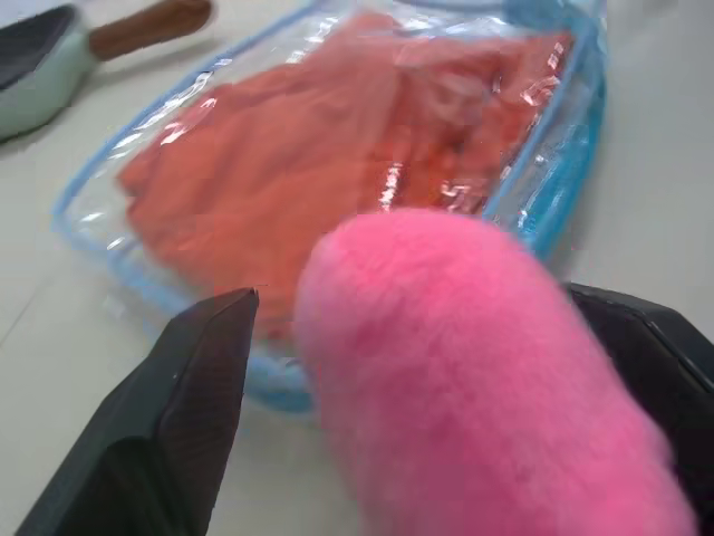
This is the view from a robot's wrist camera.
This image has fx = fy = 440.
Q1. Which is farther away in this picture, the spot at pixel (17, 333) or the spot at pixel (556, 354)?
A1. It's the spot at pixel (17, 333).

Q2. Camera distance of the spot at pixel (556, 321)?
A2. 67 millimetres.

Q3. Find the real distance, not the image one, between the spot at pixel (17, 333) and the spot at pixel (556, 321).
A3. Around 289 millimetres.

